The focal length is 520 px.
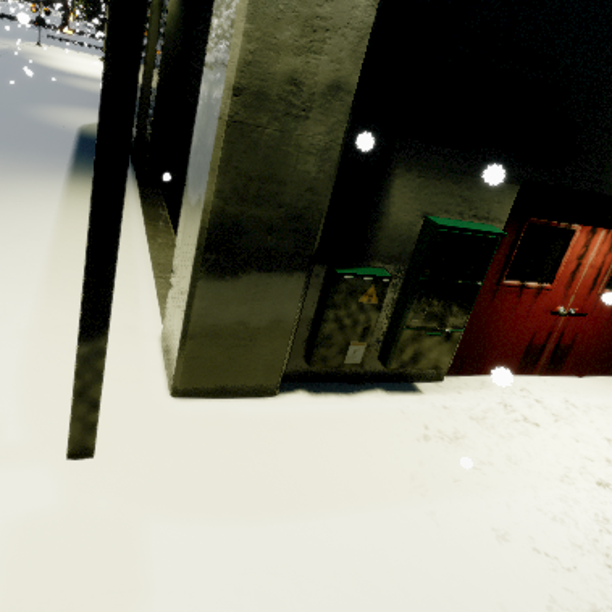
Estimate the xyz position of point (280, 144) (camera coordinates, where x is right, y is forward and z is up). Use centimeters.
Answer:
(-19, 370, 120)

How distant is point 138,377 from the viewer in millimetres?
4654

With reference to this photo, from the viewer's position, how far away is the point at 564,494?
4.67 m

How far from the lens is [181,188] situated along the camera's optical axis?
318 inches

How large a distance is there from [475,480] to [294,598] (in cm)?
203

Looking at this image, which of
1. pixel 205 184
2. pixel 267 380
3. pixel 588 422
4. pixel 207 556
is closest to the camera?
pixel 207 556

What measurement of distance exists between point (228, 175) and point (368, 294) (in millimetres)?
1718

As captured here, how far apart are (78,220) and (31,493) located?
506 centimetres

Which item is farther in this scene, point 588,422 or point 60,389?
point 588,422

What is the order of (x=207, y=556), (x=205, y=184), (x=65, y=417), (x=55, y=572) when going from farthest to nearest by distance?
(x=65, y=417)
(x=205, y=184)
(x=207, y=556)
(x=55, y=572)

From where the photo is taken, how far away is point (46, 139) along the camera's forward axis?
11149 mm

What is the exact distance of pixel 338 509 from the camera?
389 cm

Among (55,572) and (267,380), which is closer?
(55,572)

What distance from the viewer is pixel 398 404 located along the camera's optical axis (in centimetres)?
528

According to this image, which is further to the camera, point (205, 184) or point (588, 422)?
point (588, 422)

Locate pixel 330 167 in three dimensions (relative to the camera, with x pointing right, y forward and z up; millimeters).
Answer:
(184, 3918, 1085)

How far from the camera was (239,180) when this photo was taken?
12.3 feet

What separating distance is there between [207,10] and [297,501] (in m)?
6.66

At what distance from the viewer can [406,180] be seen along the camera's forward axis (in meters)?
4.44

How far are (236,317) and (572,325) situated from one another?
431cm

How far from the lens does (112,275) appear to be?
10.2ft

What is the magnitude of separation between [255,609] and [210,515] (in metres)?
0.68

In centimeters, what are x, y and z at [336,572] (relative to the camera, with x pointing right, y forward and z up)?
(19, 345, -167)
